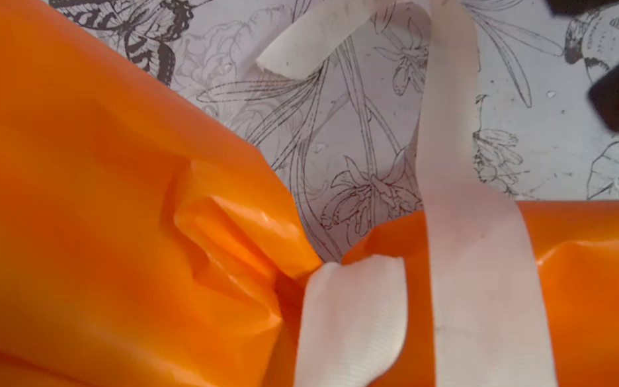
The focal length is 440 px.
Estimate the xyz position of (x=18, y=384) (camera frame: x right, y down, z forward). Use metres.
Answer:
(-0.065, 0.040, 0.093)

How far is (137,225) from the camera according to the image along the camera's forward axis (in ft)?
0.347

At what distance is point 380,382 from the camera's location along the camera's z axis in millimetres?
101

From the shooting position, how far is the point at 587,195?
20.9 centimetres

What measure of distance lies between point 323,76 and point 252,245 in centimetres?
13.5

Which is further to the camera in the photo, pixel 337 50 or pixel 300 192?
pixel 337 50

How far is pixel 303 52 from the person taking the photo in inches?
9.21

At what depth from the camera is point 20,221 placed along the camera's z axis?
9.5 centimetres

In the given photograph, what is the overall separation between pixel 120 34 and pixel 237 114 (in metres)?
0.078

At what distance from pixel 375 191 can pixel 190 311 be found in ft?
0.394

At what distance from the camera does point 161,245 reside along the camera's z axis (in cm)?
10.6

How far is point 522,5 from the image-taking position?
25.5 centimetres

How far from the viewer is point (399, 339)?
100 mm

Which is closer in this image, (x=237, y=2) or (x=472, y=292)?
(x=472, y=292)

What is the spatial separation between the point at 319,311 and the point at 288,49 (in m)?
0.162

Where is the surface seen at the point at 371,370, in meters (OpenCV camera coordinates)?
(0.013, 0.036, 0.097)

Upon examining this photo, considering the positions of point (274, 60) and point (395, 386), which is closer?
point (395, 386)

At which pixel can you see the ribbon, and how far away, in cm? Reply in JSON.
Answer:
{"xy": [484, 315], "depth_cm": 9.8}
